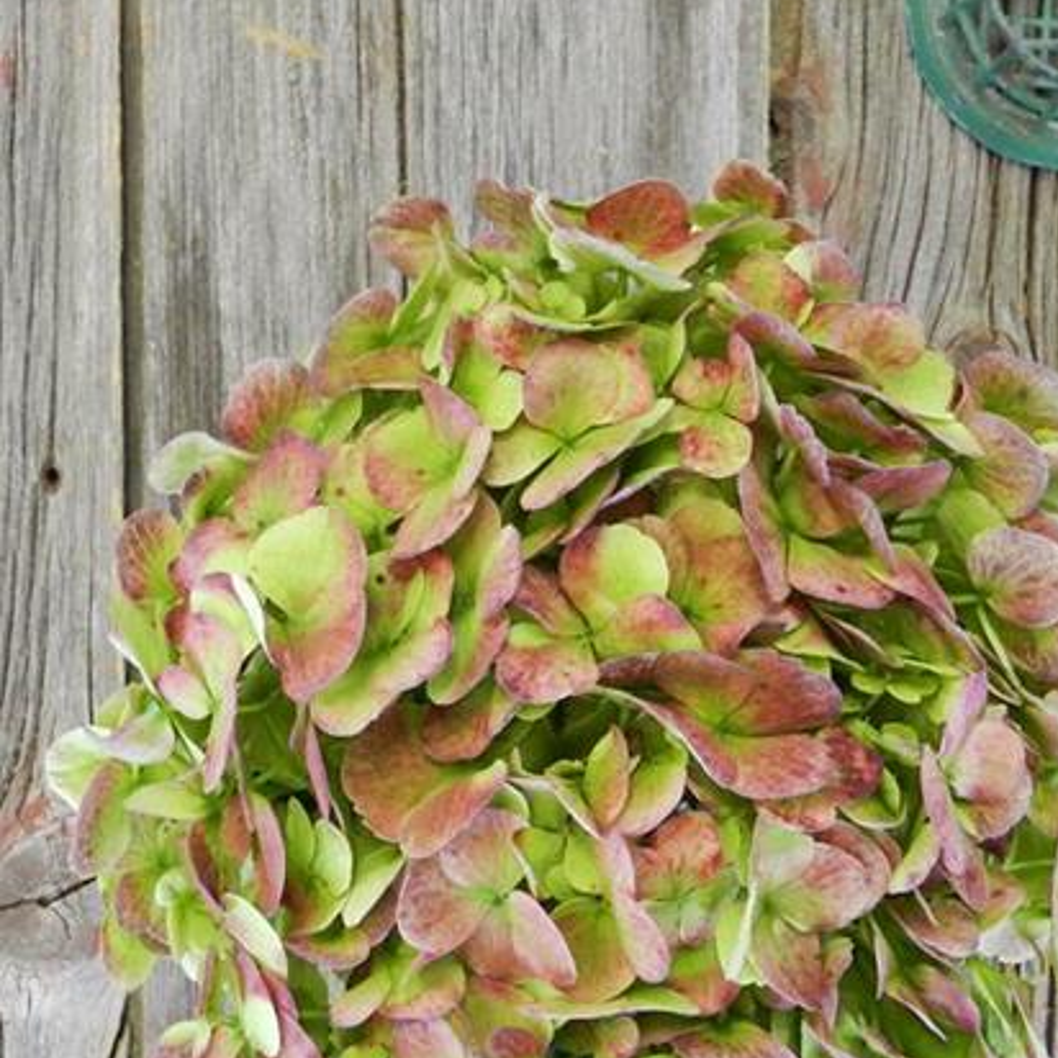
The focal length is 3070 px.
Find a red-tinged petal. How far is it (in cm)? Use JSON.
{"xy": [478, 599], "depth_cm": 46.5}
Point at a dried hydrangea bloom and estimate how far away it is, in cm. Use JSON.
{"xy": [615, 771], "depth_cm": 46.3}
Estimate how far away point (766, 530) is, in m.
0.466
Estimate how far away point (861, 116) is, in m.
0.624
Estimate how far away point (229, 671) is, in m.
0.465
